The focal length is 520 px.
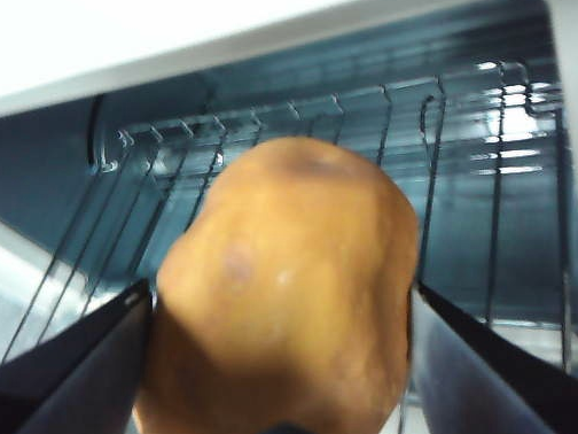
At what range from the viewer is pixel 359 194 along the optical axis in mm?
115

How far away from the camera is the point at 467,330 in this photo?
10.5 cm

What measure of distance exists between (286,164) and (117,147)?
0.783 feet

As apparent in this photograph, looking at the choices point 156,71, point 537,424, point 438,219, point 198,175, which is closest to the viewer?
point 537,424

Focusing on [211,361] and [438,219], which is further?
[438,219]

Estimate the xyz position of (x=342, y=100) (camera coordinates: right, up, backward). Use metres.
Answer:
(0.032, 0.069, -0.303)

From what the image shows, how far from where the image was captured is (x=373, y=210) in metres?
0.115

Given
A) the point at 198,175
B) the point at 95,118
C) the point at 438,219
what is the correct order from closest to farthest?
the point at 438,219 < the point at 95,118 < the point at 198,175

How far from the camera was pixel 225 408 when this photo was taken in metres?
0.106

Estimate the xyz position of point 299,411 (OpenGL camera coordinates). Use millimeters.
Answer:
(2, -38, -104)

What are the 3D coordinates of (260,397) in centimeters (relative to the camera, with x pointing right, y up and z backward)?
(-0.6, -3.6, -10.4)

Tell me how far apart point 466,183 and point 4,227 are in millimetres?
239

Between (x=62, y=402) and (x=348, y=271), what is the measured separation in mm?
57

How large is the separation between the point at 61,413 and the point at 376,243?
6.8cm

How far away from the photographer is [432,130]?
0.900 feet

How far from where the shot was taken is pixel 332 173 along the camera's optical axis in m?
0.120

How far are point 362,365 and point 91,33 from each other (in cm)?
8.7

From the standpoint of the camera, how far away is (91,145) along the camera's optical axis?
1.035 ft

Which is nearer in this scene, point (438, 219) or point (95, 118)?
point (438, 219)

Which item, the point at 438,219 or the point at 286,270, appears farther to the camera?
the point at 438,219

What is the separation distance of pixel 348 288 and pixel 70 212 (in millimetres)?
240

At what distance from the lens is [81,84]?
11.2cm

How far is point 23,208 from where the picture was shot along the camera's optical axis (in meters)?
0.276
